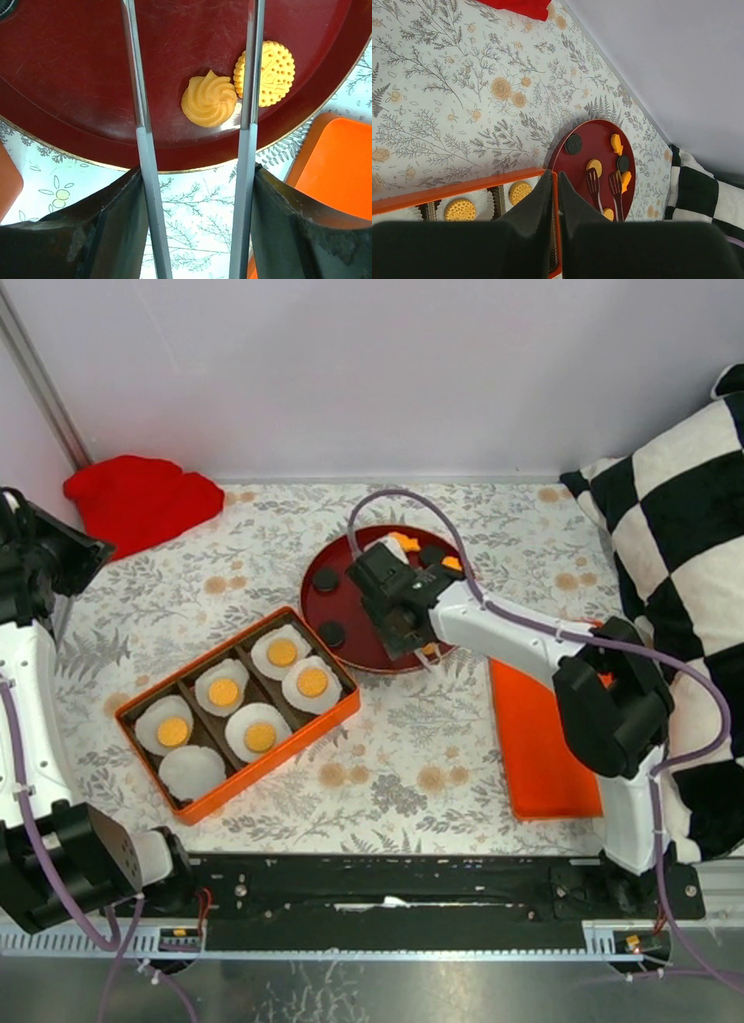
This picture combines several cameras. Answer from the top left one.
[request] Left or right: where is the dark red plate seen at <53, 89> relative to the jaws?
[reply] left
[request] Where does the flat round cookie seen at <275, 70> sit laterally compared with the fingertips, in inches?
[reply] right: 2.2 inches
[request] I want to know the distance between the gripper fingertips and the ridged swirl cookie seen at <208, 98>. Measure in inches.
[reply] 2.5 inches
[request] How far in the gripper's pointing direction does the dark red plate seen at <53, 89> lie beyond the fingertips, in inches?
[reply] 2.1 inches
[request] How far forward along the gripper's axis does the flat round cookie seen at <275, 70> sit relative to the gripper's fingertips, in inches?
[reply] 3.3 inches
